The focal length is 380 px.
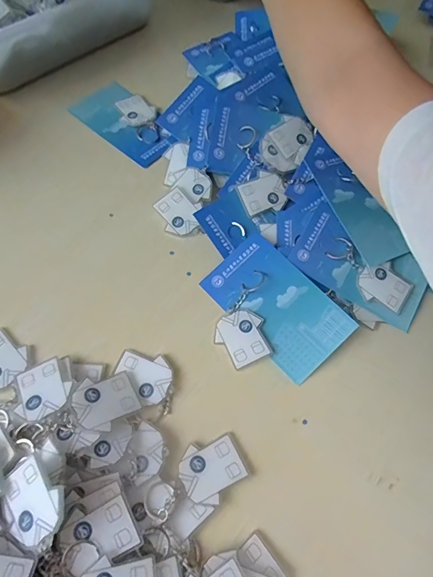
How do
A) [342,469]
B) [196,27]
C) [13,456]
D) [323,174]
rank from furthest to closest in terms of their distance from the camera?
[196,27] → [323,174] → [342,469] → [13,456]

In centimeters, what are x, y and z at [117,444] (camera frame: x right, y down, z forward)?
(-7.7, 12.2, 29.8)

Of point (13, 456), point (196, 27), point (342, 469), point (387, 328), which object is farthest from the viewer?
point (196, 27)

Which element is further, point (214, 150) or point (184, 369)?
point (214, 150)

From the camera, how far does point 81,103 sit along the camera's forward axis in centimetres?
49.2

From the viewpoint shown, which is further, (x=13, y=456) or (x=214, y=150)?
(x=214, y=150)

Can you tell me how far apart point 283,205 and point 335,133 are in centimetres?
10.4

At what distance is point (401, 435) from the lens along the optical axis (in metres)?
0.323

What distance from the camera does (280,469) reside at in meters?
0.309

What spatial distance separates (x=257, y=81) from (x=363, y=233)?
0.226 metres

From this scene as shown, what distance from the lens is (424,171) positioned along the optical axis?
0.757 ft

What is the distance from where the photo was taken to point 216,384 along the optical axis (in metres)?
0.335

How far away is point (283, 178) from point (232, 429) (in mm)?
261

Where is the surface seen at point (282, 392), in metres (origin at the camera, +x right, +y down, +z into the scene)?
(0.057, 0.091, 0.335)

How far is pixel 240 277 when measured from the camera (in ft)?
1.224

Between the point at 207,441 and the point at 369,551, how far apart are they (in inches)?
5.71

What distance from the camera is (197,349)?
1.144 ft

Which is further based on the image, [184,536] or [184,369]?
[184,369]

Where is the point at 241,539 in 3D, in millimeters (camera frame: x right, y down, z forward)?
(18, 187, 284)

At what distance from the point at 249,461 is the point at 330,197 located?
0.867ft

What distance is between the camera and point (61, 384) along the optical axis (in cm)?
31.2

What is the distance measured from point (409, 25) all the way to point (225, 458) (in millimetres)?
710

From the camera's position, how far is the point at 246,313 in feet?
1.180
